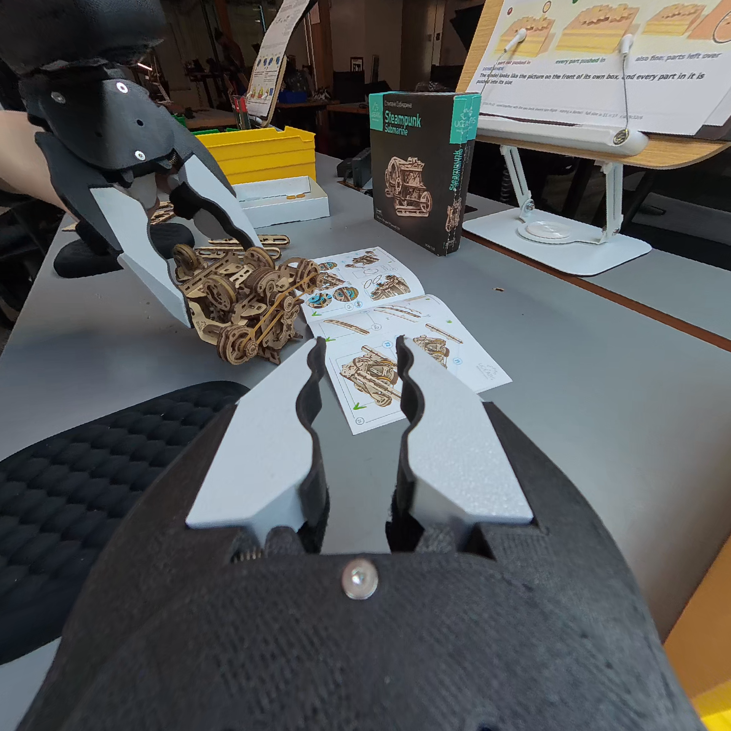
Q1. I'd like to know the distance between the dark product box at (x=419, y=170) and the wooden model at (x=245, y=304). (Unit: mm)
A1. Estimated: 308mm.

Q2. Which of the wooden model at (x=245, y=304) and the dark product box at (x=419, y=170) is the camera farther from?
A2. It's the dark product box.

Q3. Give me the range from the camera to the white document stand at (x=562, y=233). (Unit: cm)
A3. 45cm.

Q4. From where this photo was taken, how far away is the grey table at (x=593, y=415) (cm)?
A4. Roughly 23cm.

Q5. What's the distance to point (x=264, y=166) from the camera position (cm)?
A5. Its depth is about 65cm.

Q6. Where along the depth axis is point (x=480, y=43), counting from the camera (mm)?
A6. The camera is 401mm from point (x=480, y=43).

